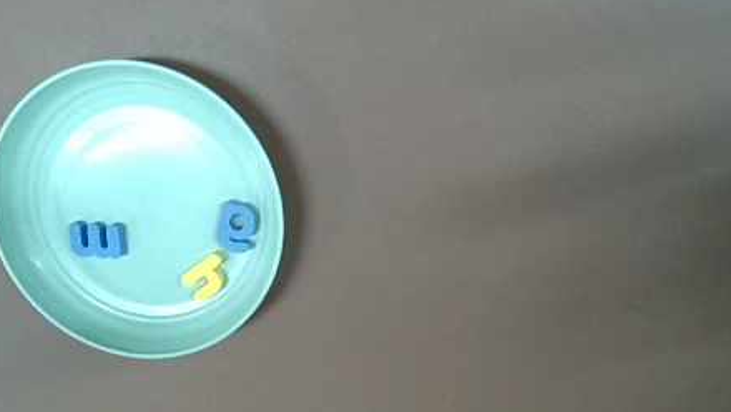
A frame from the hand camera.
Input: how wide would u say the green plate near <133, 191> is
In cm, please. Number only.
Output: 19.8
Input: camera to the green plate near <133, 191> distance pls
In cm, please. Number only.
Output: 43.2
